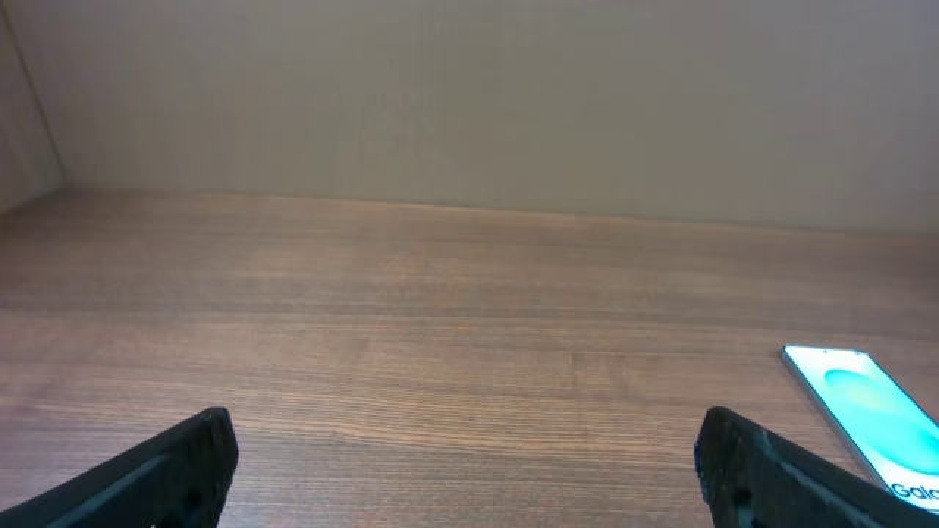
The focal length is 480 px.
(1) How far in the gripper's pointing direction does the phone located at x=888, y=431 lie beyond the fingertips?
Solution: 6.6 in
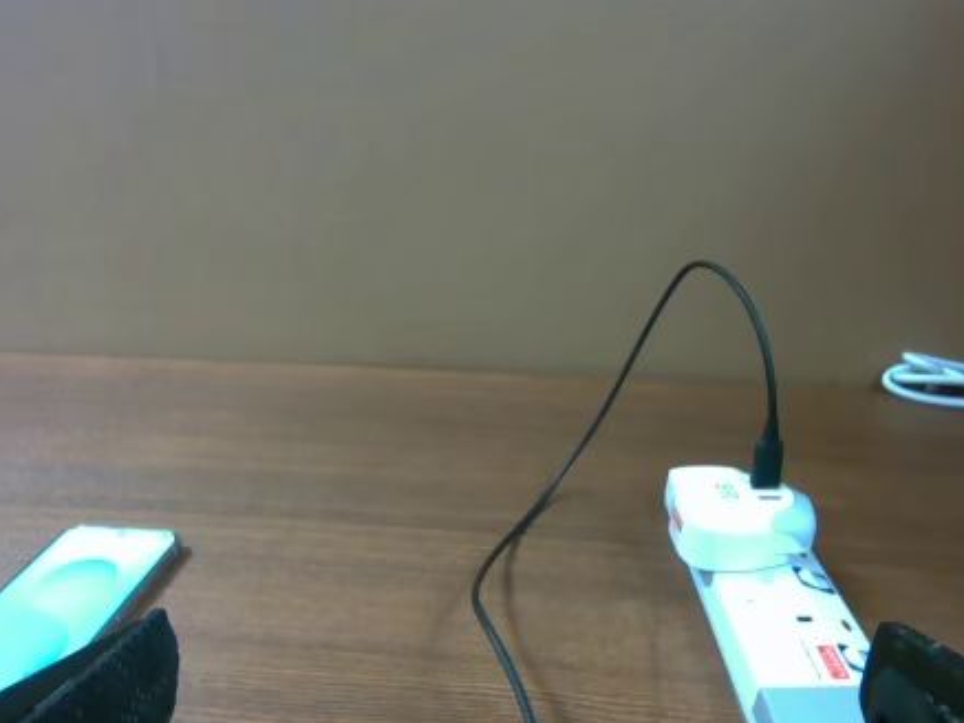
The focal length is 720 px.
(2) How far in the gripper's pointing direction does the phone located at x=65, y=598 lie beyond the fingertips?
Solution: 8.2 in
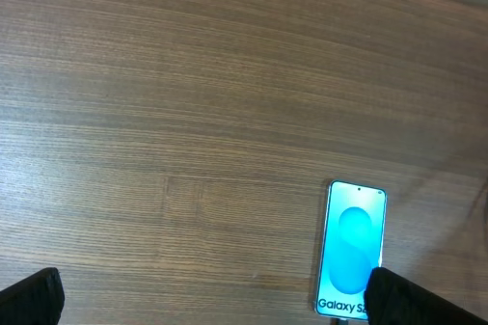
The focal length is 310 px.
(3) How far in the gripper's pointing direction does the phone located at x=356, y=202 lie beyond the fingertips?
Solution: 9.1 in
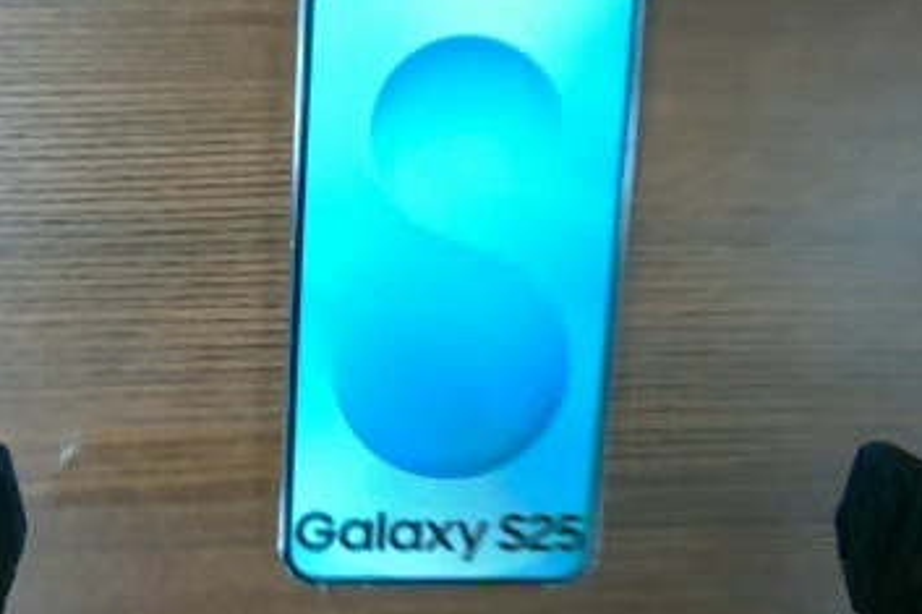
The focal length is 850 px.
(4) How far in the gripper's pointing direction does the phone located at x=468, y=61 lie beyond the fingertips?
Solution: 3.9 in
